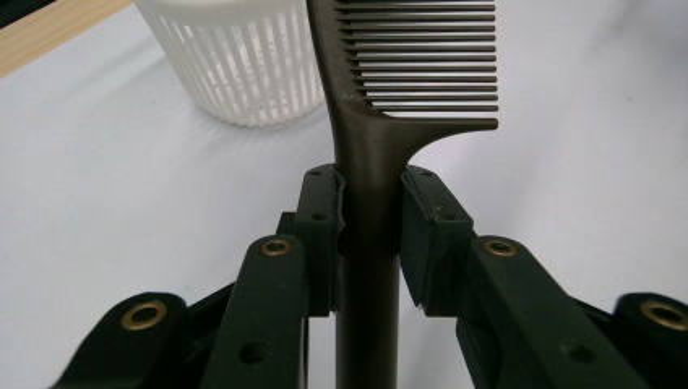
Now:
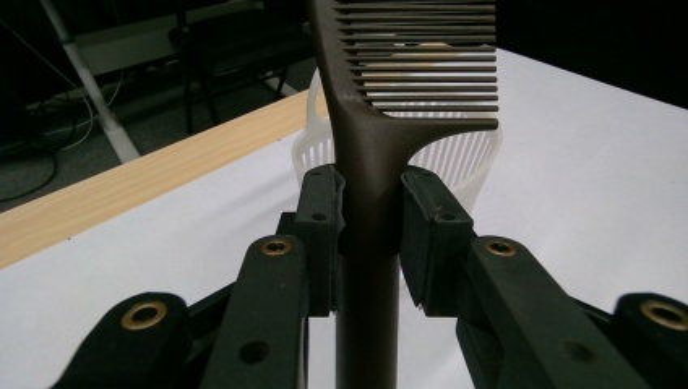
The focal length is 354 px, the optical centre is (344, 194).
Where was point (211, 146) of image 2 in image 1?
[68, 17]
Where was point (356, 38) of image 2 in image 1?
moved
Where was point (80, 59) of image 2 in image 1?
out of view
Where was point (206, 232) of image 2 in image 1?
[72, 105]
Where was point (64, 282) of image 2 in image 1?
out of view
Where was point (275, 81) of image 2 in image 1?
out of view
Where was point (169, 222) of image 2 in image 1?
[24, 102]
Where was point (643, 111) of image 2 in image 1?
out of view
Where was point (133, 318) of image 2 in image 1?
on the gripper
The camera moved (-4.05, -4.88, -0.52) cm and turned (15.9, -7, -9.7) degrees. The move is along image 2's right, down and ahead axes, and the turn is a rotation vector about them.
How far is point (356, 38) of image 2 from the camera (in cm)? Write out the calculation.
Match in image 1: it moved, so can't triangulate
Estimated depth: about 10.1 cm
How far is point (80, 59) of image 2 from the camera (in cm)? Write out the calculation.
Match in image 1: out of view, so can't triangulate
Estimated depth: about 125.1 cm
